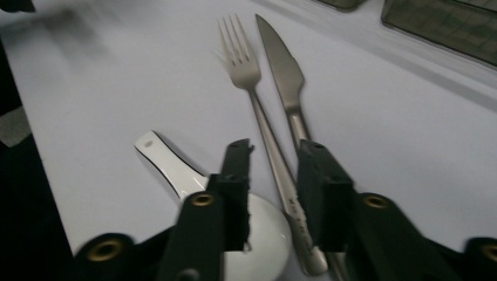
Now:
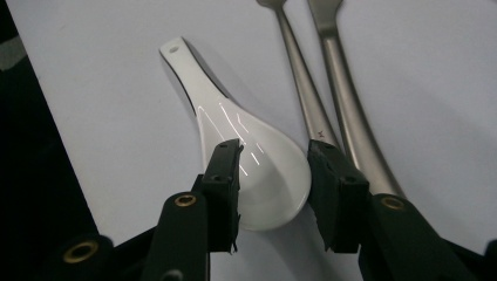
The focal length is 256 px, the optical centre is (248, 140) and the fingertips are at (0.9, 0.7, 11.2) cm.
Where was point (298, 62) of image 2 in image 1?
[269, 137]
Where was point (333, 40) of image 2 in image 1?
[297, 116]
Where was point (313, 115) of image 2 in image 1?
[284, 183]
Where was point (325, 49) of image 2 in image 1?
[291, 125]
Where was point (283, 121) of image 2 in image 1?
[259, 189]
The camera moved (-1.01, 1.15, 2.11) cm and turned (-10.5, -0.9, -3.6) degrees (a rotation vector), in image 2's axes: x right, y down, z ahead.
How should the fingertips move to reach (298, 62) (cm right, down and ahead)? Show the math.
Match in image 1: (269, 137)
Lens distortion: small
Corrected for the turn = (269, 137) rotated by (10.5, 0.9, 3.6) degrees = (275, 91)
Disparity in y = 91 - 62 = 29 px
Pixels from centre = 91 - 140 = -49 px
Depth = (focal length * move down - pixels from centre * move ahead) / disparity = (256 * 1.15 - (-49) * 2.11) / 29 = (294.4 - (-103.39)) / 29 = 397.79 / 29 = 13.7 cm
Right of the camera = (x - centre x) * depth / focal length = (298 - 248) * 13.7 / 256 = 2.7 cm
Down from the camera = (y - centre y) * depth / focal length = (62 - 140) * 13.7 / 256 = -4.2 cm
Offset = (right, down, depth) - fingertips = (2.7, -4.2, 13.7) - (0.9, 0.7, 11.2) = (1.8, -4.9, 2.5) cm
Is that point where the fingertips would close? no
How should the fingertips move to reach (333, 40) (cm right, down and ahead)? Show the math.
Match in image 1: (297, 116)
Lens distortion: small
Corrected for the turn = (297, 116) rotated by (10.5, 0.9, 3.6) degrees = (306, 71)
Disparity in y = 71 - 40 = 31 px
Pixels from centre = 71 - 140 = -69 px
Depth = (focal length * move down - pixels from centre * move ahead) / disparity = (256 * 1.15 - (-69) * 2.11) / 31 = (294.4 - (-145.59)) / 31 = 439.99 / 31 = 14.2 cm
Right of the camera = (x - centre x) * depth / focal length = (333 - 248) * 14.2 / 256 = 4.7 cm
Down from the camera = (y - centre y) * depth / focal length = (40 - 140) * 14.2 / 256 = -5.5 cm
Offset = (right, down, depth) - fingertips = (4.7, -5.5, 14.2) - (0.9, 0.7, 11.2) = (3.8, -6.2, 3.0) cm
Is that point where the fingertips would close? no
